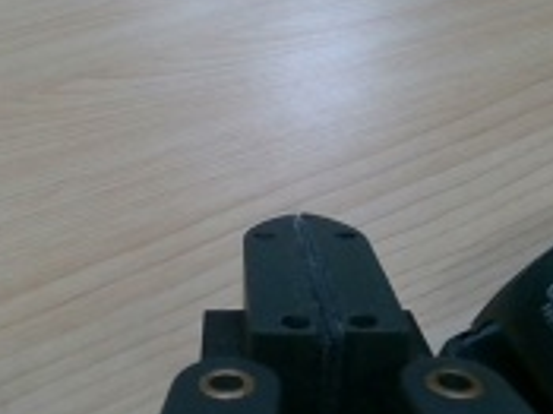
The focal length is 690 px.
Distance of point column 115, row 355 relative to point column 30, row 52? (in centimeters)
Around 17.5cm.
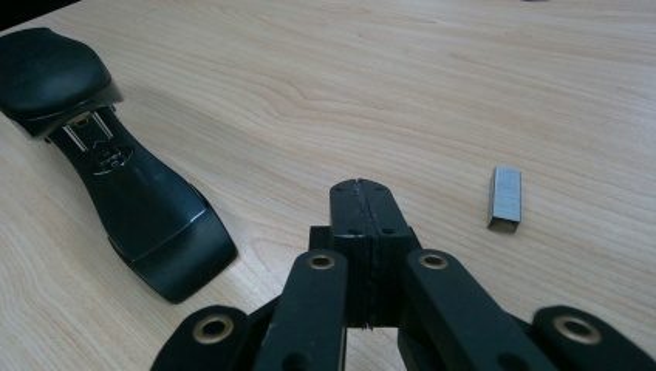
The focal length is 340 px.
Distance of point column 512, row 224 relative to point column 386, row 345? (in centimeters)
Around 8.2cm.
